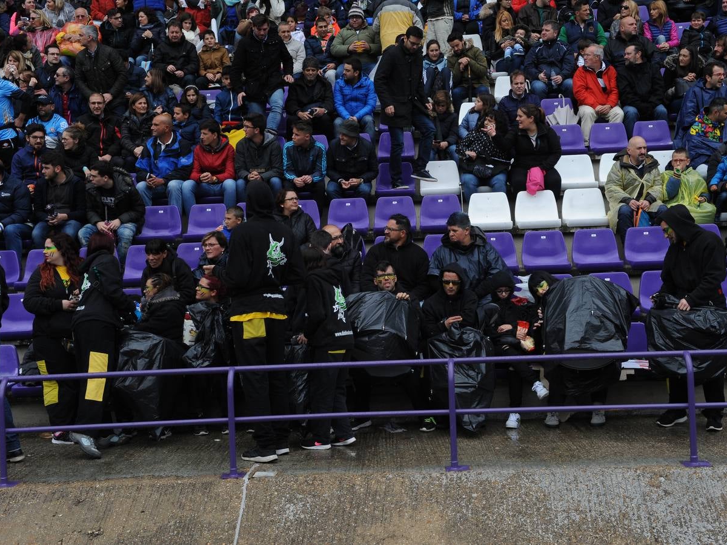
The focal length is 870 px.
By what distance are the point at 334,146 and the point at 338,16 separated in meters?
5.71

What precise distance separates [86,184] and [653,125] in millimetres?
7246

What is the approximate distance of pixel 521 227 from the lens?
9986 mm

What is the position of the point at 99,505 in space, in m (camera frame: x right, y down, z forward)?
(-1.90, 1.68, 6.26)

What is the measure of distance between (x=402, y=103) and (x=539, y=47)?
3.06 metres

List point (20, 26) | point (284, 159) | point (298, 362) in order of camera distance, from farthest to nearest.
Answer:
point (20, 26) > point (284, 159) > point (298, 362)

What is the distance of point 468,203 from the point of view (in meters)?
10.5

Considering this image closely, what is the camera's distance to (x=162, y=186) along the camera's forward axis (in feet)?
35.1

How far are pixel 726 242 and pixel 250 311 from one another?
5.84 meters

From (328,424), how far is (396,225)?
2.14 m

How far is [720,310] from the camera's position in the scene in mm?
7193

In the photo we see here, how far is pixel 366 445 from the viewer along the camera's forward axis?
7.15 meters

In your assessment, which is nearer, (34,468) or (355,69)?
(34,468)

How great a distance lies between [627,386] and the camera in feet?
26.3

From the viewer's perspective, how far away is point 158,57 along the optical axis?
12983mm

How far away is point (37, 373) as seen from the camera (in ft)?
25.8

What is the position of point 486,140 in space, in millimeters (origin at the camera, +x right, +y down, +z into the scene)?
(1499, -1602, 10500)

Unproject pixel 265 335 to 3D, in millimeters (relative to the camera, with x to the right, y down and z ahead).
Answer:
(-757, 490, 6713)

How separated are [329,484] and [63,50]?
9.49 metres

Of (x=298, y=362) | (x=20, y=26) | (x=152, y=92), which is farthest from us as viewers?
(x=20, y=26)

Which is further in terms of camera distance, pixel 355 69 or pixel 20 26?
pixel 20 26

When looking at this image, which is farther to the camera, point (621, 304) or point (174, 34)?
point (174, 34)

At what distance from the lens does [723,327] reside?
7.13 metres
